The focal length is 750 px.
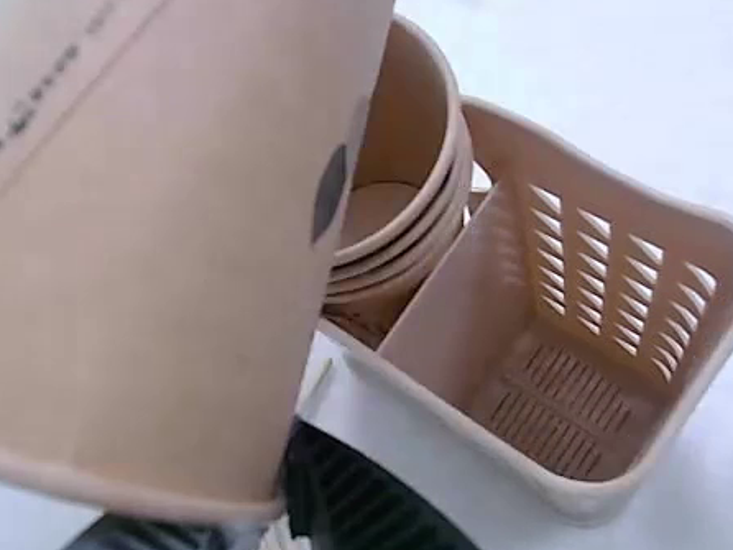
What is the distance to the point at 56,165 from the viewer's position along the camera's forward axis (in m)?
0.119

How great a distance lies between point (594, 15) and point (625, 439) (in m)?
0.195

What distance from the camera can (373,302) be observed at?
219mm

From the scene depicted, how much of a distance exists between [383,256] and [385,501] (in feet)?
0.234

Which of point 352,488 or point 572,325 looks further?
point 572,325

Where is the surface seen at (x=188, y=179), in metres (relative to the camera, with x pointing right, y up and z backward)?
(-0.031, 0.017, -0.130)

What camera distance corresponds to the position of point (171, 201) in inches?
5.03

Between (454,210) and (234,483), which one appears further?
(454,210)

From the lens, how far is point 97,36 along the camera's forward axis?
0.413 ft

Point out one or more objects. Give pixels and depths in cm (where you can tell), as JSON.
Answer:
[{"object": "tan paper cup", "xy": [119, 191], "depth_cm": 12.3}, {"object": "beige slotted plastic basket", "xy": [709, 324]}]

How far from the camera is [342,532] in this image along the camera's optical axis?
141mm

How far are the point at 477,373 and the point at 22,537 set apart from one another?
0.775 ft

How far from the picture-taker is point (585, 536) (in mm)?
303

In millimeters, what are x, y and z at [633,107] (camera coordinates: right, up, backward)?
(119, 75, -351)

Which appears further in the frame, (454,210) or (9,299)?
(454,210)

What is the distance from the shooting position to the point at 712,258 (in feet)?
0.653

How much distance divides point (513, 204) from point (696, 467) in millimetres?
142

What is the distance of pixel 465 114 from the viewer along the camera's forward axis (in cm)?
21.3
